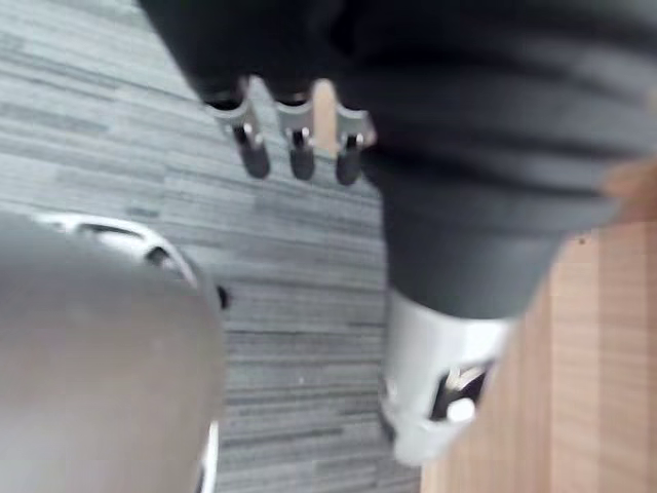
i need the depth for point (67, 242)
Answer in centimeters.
10.4
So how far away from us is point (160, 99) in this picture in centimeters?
57.5
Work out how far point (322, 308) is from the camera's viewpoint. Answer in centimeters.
64.9
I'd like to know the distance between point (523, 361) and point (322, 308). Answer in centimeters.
53.4
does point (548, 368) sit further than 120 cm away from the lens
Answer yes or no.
No.
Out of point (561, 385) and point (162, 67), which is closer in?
point (162, 67)
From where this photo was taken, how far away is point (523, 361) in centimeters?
77.6
